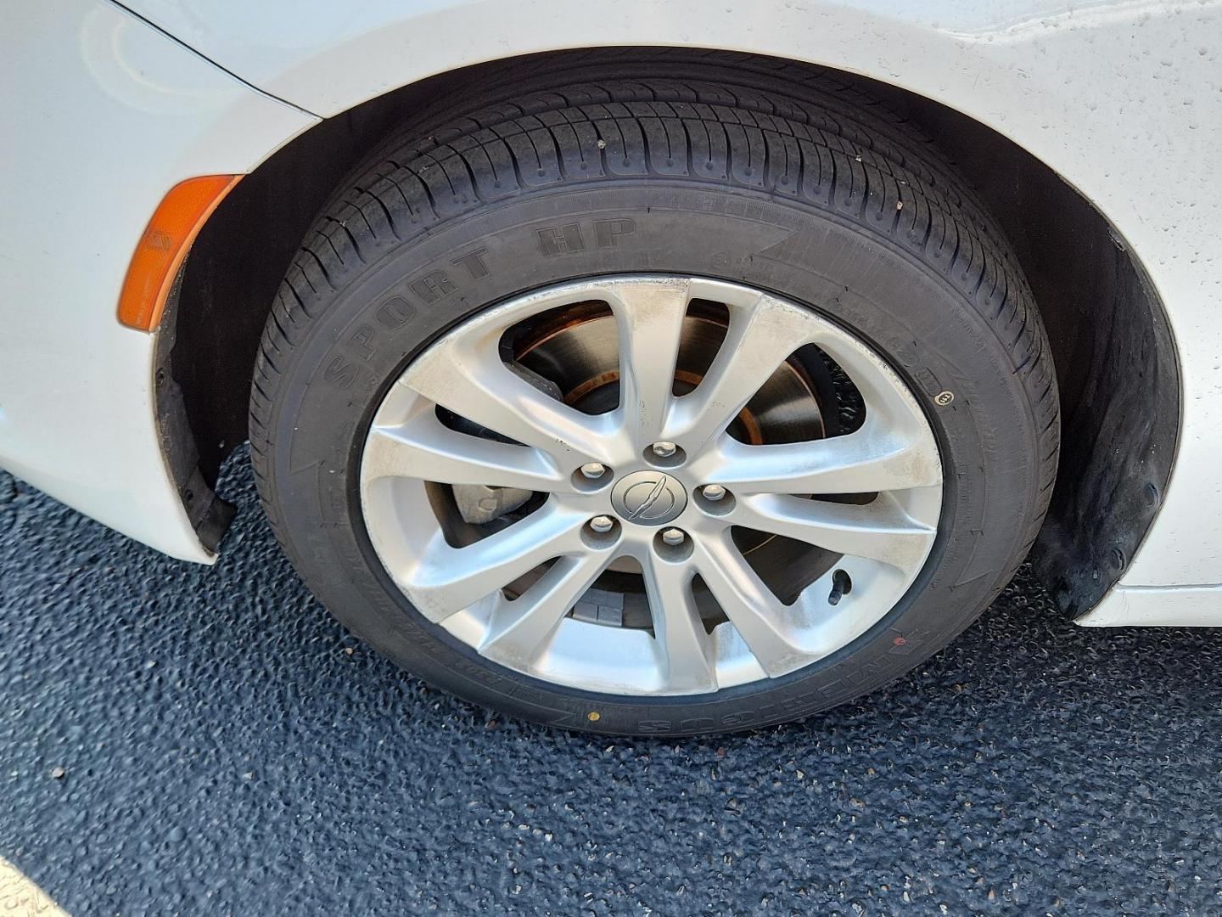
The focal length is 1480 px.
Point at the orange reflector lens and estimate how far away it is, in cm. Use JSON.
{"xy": [168, 247], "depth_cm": 114.6}
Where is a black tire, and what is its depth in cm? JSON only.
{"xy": [703, 219], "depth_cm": 114.1}
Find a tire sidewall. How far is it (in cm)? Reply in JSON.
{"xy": [696, 247], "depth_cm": 115.4}
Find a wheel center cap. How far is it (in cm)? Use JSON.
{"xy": [647, 497], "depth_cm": 131.6}
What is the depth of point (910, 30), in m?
1.039
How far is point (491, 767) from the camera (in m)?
1.466
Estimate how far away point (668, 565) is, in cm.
136.7
